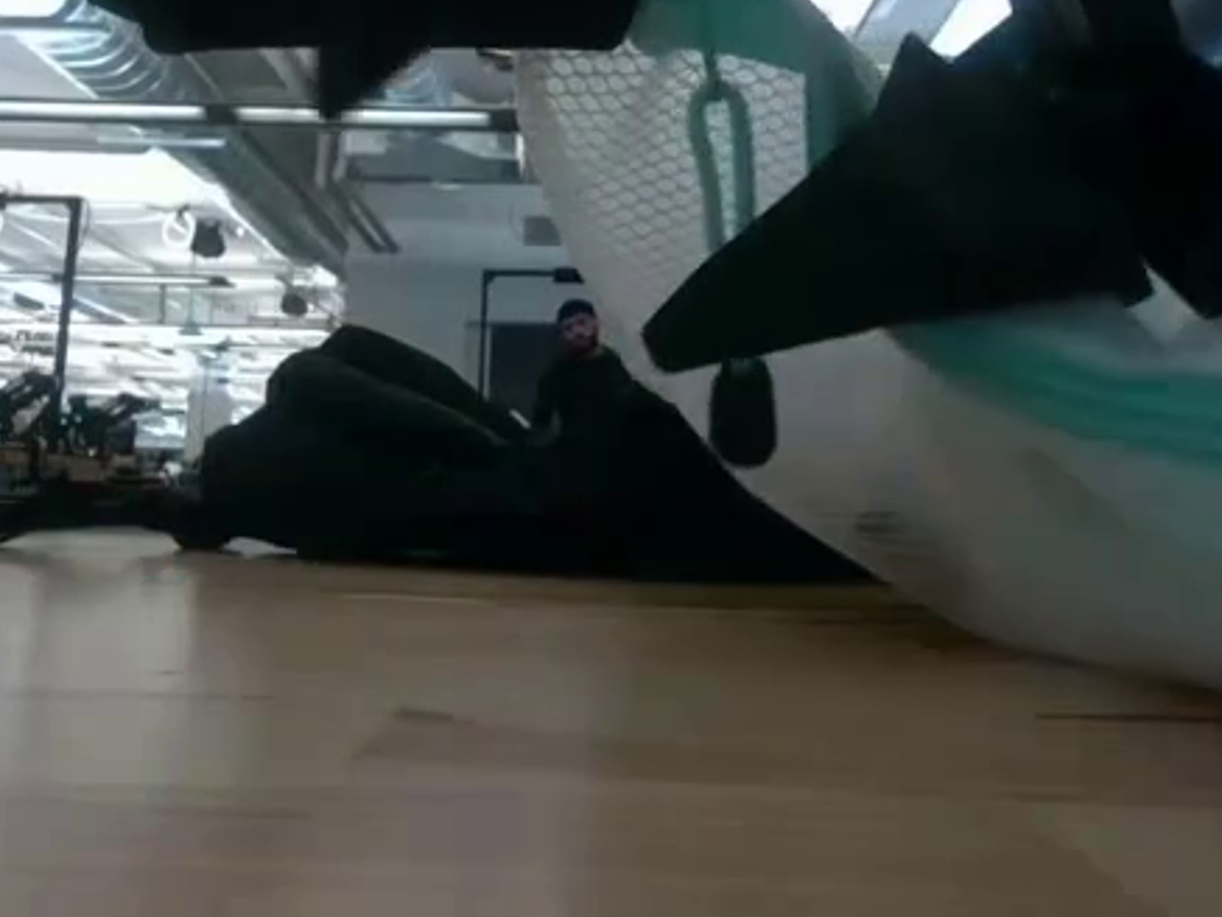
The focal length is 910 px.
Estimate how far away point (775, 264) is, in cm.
15.6
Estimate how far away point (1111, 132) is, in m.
0.14
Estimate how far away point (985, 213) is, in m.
0.14
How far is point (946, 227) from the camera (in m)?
0.14
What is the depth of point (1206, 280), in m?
0.14
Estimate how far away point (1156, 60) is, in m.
0.14
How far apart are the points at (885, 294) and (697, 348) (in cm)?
3.2
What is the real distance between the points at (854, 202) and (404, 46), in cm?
8.1
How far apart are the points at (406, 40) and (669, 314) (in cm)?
7.2
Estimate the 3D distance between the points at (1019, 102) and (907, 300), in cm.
3.9
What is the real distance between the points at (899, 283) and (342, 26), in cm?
8.8
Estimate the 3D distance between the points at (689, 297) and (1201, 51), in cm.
8.8
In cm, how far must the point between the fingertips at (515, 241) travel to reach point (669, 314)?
3.4
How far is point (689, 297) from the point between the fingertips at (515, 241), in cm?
3.6
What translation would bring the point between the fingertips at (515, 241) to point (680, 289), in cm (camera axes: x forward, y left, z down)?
2.1, -2.8, 0.5
